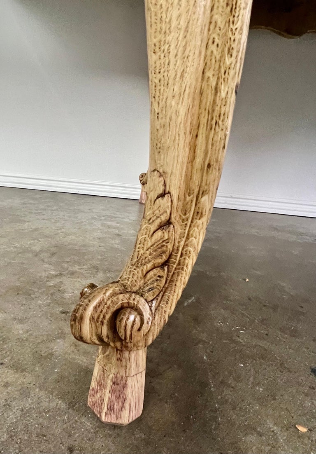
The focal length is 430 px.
- Would a 2 cm slot accommodate the tapered wooden foot located at (118,385) widthwise?
- no
- distance from camera to the tapered wooden foot located at (118,385) (cm)?
- Around 31.4 cm.
